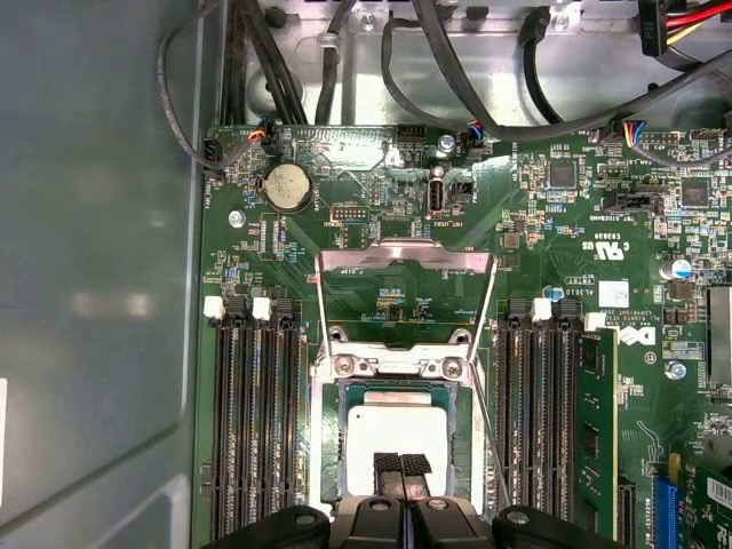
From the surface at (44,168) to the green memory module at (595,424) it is 7.9 in.
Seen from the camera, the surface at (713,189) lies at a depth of 7.8 in.
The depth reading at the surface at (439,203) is 7.5 in.
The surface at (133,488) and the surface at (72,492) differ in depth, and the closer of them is the surface at (72,492).
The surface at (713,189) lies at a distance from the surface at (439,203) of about 4.8 in.
